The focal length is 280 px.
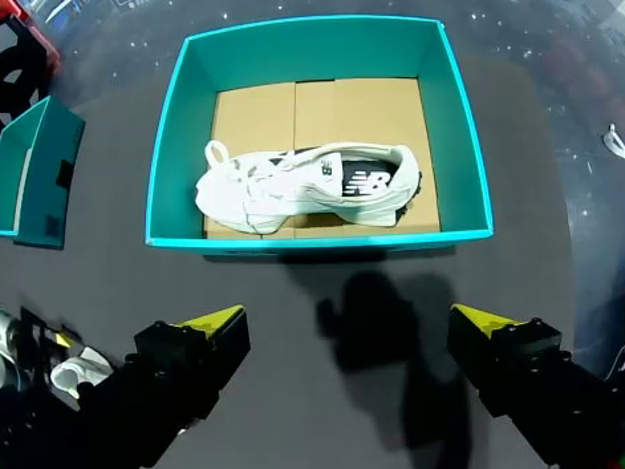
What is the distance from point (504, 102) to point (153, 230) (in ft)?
1.957

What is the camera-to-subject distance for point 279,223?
37.1 cm

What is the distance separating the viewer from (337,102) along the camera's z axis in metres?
0.415

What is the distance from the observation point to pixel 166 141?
0.302m

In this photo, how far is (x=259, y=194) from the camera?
317mm

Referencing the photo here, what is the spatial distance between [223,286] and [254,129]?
0.806 ft

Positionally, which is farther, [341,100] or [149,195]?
[341,100]

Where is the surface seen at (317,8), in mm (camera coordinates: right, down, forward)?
(-6, -476, 459)

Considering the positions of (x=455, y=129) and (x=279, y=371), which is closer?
(x=455, y=129)

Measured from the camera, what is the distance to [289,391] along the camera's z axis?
0.373 meters

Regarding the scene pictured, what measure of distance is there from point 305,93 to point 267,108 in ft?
0.222

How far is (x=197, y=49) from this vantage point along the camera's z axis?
13.00 inches

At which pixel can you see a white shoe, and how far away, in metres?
(308, 182), 0.290 metres

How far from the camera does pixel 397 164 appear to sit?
327 mm

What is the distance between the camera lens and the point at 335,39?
1.083 feet

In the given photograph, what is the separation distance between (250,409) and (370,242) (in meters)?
0.333

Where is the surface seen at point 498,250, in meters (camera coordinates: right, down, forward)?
(0.283, 0.030, 0.366)

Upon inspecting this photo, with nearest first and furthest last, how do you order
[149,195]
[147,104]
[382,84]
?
[149,195] < [382,84] < [147,104]
